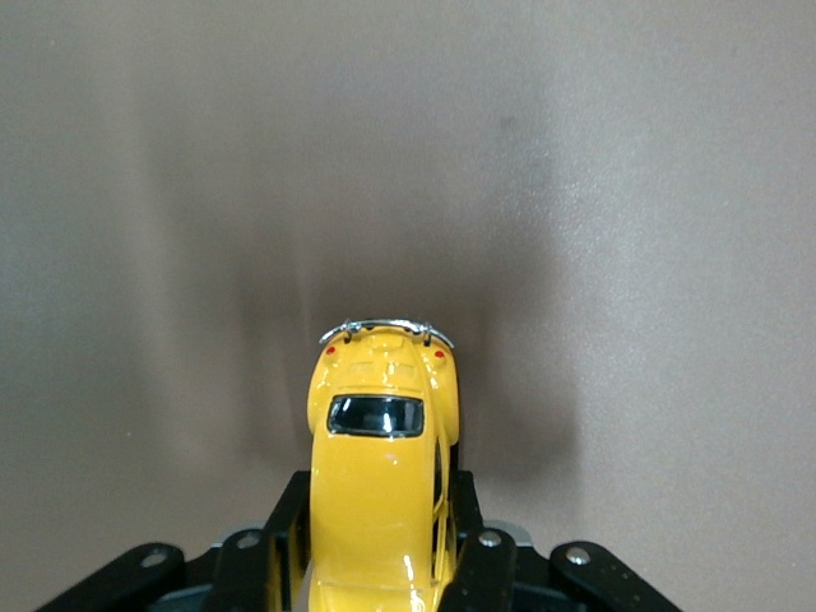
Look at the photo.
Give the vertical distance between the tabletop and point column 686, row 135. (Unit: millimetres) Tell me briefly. Its height is 0 millimetres.
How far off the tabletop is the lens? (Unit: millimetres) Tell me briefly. The camera is at 156 millimetres.
